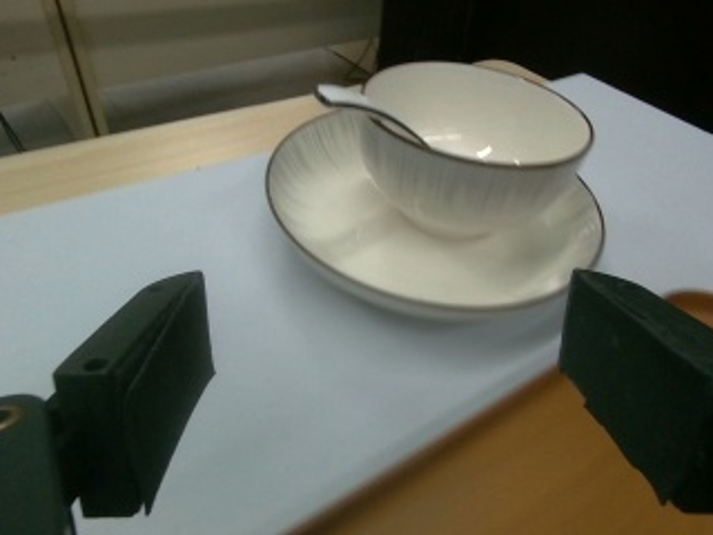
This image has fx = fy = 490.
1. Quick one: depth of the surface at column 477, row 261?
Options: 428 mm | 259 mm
259 mm
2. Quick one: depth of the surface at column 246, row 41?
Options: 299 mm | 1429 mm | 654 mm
1429 mm
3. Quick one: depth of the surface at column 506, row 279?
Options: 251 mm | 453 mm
251 mm
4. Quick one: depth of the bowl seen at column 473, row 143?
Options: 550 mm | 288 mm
288 mm
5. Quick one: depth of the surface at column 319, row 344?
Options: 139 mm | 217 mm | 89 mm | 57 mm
217 mm
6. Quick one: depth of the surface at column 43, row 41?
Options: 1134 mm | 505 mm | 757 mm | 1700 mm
1134 mm
